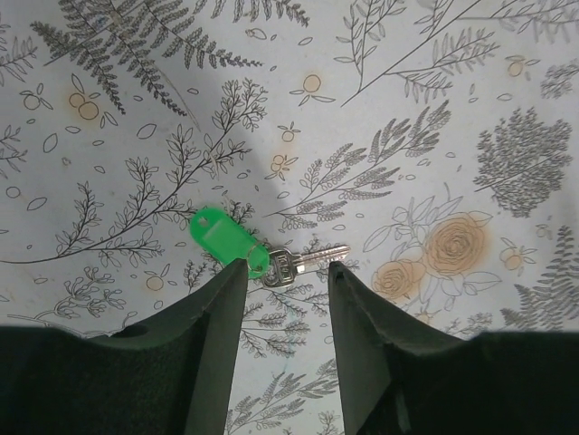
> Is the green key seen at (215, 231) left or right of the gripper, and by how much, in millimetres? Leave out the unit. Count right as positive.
-36
